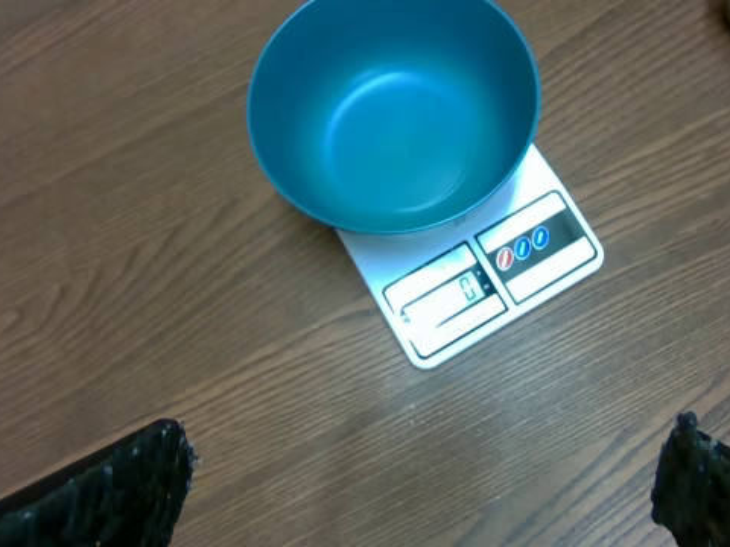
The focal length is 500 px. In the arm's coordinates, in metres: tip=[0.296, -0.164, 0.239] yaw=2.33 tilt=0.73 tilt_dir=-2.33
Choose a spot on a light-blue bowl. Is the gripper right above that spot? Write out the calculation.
Light-blue bowl: pixel (393, 105)
Going straight down, the gripper lands at: (446, 425)
Error right in the image ~ -0.037 m
Error up in the image ~ 0.216 m
Image right, in the arm's axes = (cos(yaw), sin(yaw)) = (cos(2.33), sin(2.33)) = (-0.688, 0.725)
Image up, in the arm's axes = (-sin(yaw), cos(yaw)) = (-0.725, -0.688)
Move = error right * image right + error up * image up = -0.037 * (-0.688, 0.725) + 0.216 * (-0.725, -0.688) = (-0.131, -0.175) m
New position = tip + move = (0.296, -0.164) + (-0.131, -0.175) = (0.165, -0.339) m
Distance to move = sqrt((-0.131)**2 + (-0.175)**2) = 0.219 m
Lined up (within 0.02 m)? 0.219 >= 0.02, so no
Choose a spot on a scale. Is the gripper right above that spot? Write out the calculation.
Scale: pixel (457, 275)
Going straight down, the gripper lands at: (446, 425)
Error right in the image ~ 0.007 m
Error up in the image ~ 0.098 m
Image right, in the arm's axes = (cos(yaw), sin(yaw)) = (cos(2.33), sin(2.33)) = (-0.688, 0.725)
Image up, in the arm's axes = (-sin(yaw), cos(yaw)) = (-0.725, -0.688)
Move = error right * image right + error up * image up = 0.007 * (-0.688, 0.725) + 0.098 * (-0.725, -0.688) = (-0.076, -0.062) m
New position = tip + move = (0.296, -0.164) + (-0.076, -0.062) = (0.220, -0.226) m
Distance to move = sqrt((-0.076)**2 + (-0.062)**2) = 0.098 m
Lined up (within 0.02 m)? 0.098 >= 0.02, so no
